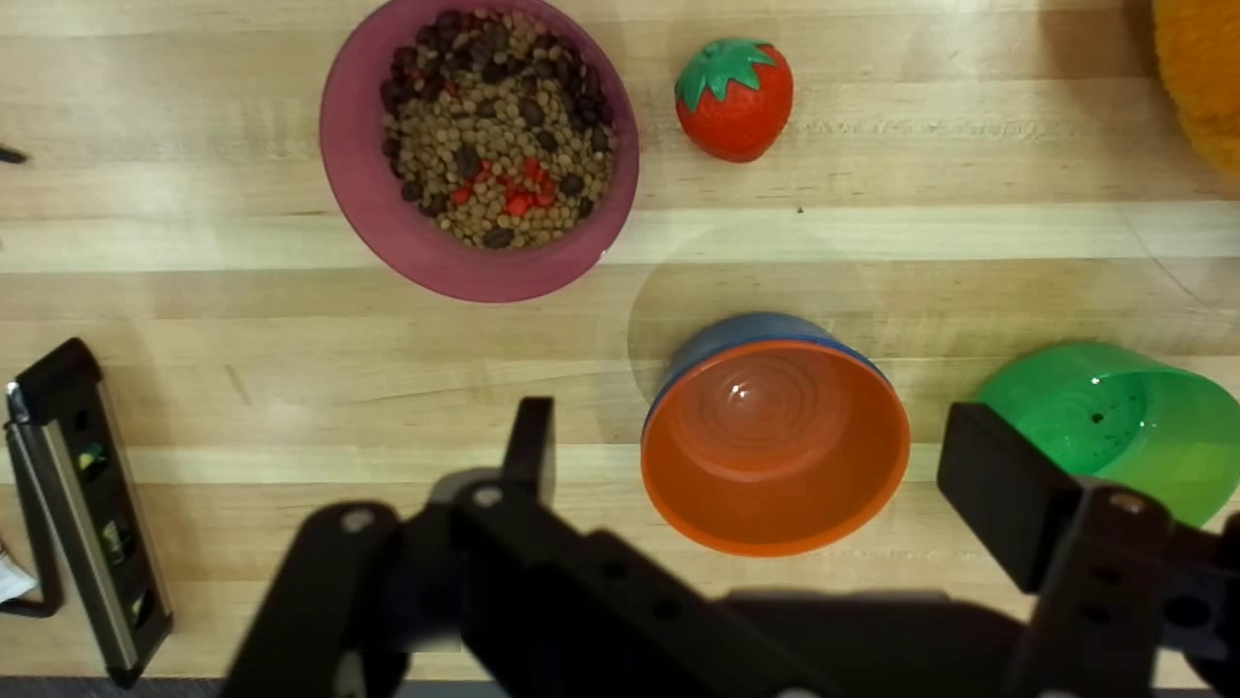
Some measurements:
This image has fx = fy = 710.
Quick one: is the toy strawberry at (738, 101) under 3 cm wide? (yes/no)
no
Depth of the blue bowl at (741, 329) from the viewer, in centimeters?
I'd say 31.9 cm.
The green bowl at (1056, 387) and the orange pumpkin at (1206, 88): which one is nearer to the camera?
It's the orange pumpkin.
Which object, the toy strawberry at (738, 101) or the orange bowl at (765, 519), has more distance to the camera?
I'd go with the orange bowl.
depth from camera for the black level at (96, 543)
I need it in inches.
Somewhere near 15.2 in.
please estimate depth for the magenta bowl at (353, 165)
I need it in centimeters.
The camera is 28.2 cm from the magenta bowl at (353, 165).
